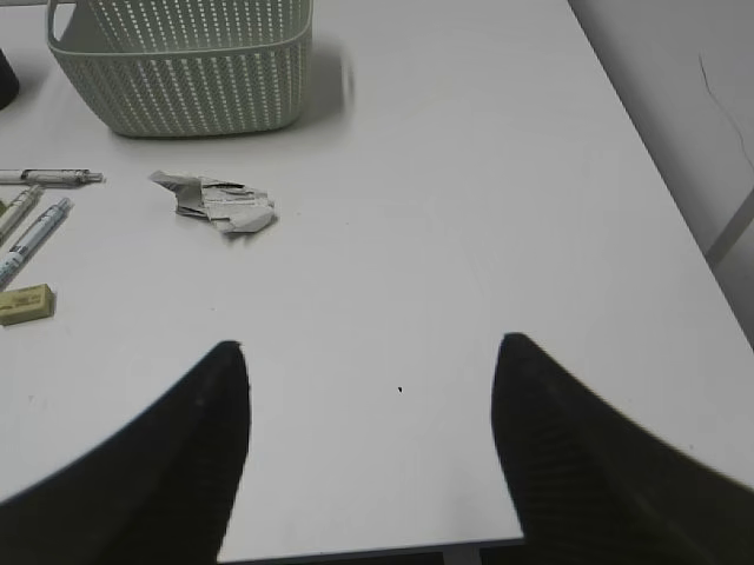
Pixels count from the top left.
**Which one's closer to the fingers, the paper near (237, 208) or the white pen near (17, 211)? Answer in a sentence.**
Given the paper near (237, 208) and the white pen near (17, 211), the closer one to the gripper is the paper.

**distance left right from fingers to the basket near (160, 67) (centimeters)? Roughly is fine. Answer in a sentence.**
In the left-right direction, the basket near (160, 67) is displaced from the claw by 15 cm left.

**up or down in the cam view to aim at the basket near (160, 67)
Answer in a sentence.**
For the jaws to point directly at the basket near (160, 67), the camera frame direction is up.

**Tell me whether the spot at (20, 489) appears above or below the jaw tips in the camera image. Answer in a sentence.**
In the camera image, the spot at (20, 489) is below the jaw tips.

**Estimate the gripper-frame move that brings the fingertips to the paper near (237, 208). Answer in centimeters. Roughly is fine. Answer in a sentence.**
The gripper should go 10 cm left, 8 cm down and 33 cm forward.

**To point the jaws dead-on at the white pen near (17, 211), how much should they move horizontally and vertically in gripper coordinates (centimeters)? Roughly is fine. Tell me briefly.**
Move 27 cm left and 8 cm down.

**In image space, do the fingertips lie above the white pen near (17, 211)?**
No.

